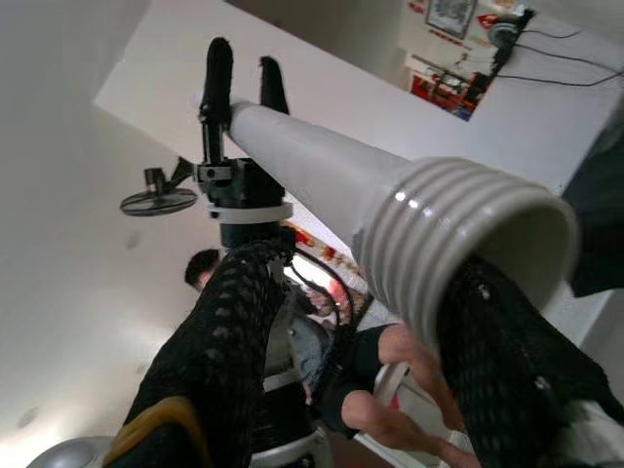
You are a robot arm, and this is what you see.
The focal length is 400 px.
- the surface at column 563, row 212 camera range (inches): 3.1
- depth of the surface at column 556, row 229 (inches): 3.2
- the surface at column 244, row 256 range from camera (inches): 3.5
